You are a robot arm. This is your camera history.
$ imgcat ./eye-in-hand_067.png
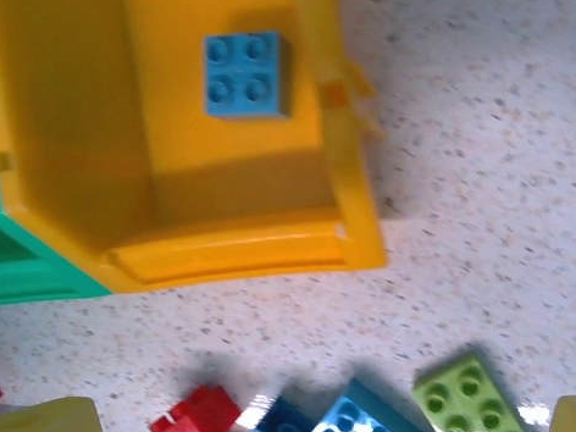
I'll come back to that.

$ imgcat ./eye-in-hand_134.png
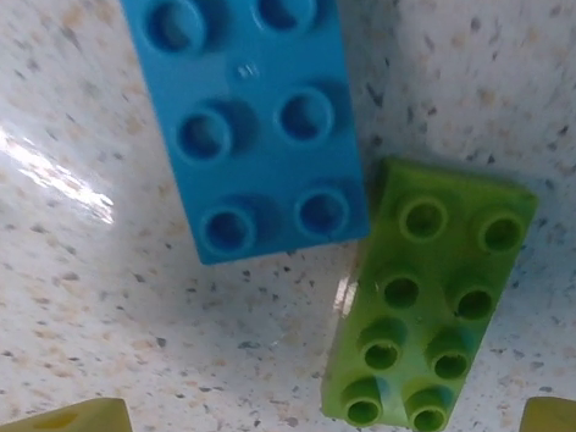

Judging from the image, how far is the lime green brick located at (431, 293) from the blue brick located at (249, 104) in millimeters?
54
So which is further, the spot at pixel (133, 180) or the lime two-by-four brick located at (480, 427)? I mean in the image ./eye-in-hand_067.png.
spot at pixel (133, 180)
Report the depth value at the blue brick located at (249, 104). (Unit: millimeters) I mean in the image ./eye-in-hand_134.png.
77
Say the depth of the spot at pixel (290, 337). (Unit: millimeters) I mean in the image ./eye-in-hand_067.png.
224
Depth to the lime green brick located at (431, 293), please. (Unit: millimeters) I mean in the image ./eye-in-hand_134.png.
99
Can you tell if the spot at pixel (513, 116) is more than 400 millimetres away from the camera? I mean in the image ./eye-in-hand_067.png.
No.
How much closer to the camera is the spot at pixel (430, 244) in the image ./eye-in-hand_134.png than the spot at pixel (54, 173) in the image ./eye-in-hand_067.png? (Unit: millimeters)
80
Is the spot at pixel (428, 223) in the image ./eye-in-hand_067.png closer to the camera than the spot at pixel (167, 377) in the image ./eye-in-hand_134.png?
No.
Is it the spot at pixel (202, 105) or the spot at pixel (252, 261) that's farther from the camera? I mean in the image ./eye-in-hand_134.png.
spot at pixel (252, 261)
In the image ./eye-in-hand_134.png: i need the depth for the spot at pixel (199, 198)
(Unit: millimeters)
83
